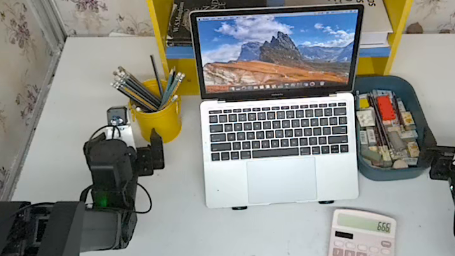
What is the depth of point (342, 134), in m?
0.926
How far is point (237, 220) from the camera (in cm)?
91.0
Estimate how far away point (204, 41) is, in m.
0.820
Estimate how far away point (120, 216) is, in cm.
69.7
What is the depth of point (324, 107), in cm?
92.2
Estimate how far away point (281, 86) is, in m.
0.905
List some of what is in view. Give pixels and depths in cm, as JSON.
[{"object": "silver laptop", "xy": [279, 85], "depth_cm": 90.6}, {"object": "pink calculator", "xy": [365, 236], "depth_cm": 86.5}, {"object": "yellow pencil cup", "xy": [167, 120], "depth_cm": 96.2}, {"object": "blue tray of small items", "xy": [383, 104], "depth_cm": 105.2}, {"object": "white book black lettering", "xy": [376, 29], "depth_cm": 99.5}, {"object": "black book gold emblem", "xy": [184, 2], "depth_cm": 106.8}]
